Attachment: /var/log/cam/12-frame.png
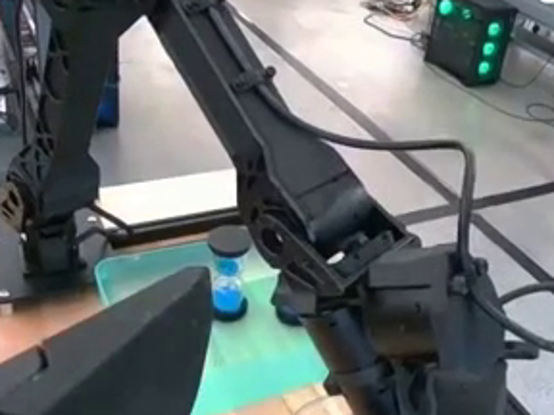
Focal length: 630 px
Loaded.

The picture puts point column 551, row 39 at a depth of 3.7 m.
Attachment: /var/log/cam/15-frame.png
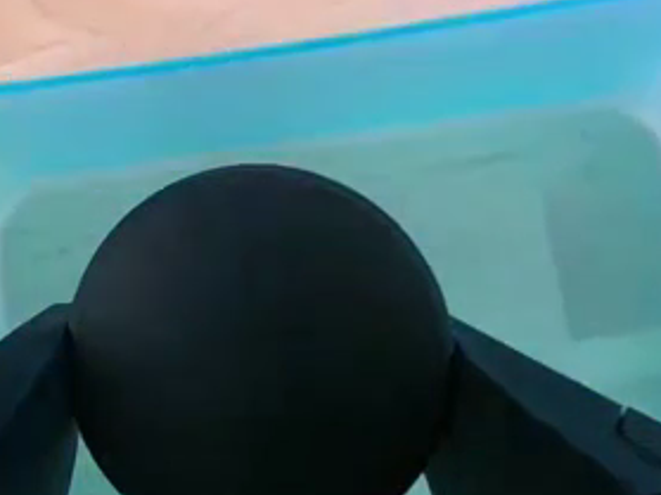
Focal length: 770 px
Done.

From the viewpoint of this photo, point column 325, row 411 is 0.1 m away.
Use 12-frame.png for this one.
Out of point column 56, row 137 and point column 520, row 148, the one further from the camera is point column 520, row 148.
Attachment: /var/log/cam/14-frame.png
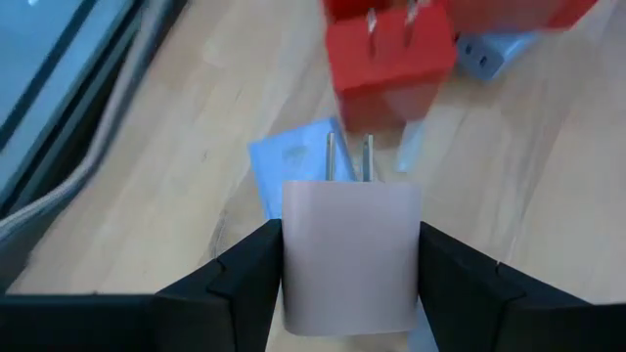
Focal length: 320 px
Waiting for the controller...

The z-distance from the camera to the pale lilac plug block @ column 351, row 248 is 0.1 m.
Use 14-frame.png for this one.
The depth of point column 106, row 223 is 0.2 m.
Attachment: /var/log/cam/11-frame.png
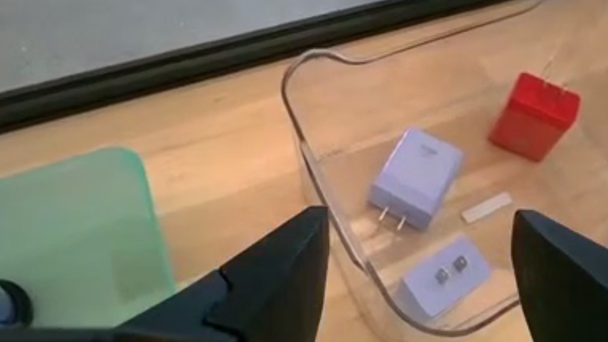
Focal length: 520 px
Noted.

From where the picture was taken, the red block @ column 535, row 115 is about 0.3 m away.
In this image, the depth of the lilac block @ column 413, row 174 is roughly 0.3 m.
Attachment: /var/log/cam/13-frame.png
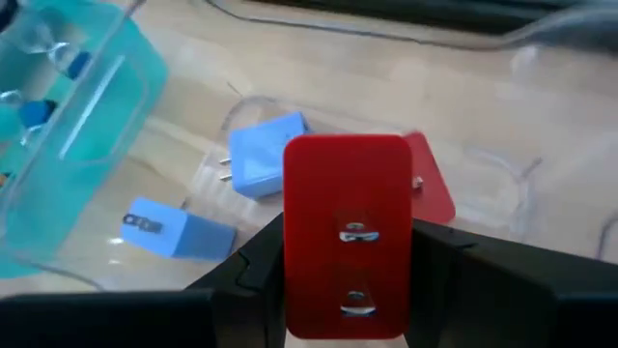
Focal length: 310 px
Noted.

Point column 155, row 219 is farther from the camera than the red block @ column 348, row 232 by 0.1 m.
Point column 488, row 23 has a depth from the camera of 0.2 m.
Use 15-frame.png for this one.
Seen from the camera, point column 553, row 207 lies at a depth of 0.2 m.
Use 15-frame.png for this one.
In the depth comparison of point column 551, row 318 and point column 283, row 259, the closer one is point column 283, row 259.
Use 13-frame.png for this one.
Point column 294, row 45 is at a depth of 0.3 m.
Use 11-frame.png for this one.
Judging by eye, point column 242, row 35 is 0.4 m from the camera.
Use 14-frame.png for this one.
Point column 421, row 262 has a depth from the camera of 0.1 m.
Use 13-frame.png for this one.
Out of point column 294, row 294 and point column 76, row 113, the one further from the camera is point column 76, row 113.
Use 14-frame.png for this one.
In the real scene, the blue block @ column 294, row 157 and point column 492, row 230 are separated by 0.1 m, point to point.
